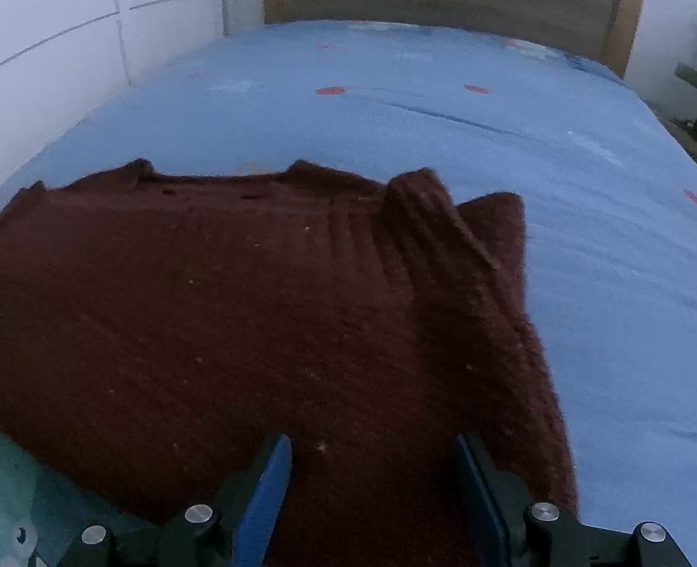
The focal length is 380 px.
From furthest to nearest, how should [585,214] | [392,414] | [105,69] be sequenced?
[105,69] > [585,214] > [392,414]

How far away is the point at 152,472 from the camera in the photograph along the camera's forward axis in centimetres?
11.0

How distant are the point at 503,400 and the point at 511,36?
1.535 meters

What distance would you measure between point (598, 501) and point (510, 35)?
5.099ft

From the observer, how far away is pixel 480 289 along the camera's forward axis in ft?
0.501

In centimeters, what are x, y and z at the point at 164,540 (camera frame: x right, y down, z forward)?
(-4.0, 5.1, 5.8)

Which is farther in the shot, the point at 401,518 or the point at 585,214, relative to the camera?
the point at 585,214

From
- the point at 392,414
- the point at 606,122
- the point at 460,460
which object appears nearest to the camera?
the point at 460,460

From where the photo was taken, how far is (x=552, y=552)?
0.051 metres

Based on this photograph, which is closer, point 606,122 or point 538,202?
point 538,202

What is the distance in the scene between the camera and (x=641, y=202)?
12.63 inches

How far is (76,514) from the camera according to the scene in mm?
121

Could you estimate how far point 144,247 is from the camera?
0.609 feet

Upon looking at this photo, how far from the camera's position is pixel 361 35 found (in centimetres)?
90.6

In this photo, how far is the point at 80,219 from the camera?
0.214 meters

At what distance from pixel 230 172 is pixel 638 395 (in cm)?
34.5

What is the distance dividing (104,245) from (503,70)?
2.681 ft

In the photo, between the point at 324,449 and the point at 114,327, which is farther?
the point at 114,327

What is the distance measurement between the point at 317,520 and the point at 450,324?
0.293ft

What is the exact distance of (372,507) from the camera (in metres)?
0.104

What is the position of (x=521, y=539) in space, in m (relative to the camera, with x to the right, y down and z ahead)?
(0.036, 0.052, 0.059)

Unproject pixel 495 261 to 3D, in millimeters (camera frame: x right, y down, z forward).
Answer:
(69, -12, 168)

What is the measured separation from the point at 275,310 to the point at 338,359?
3.5 cm
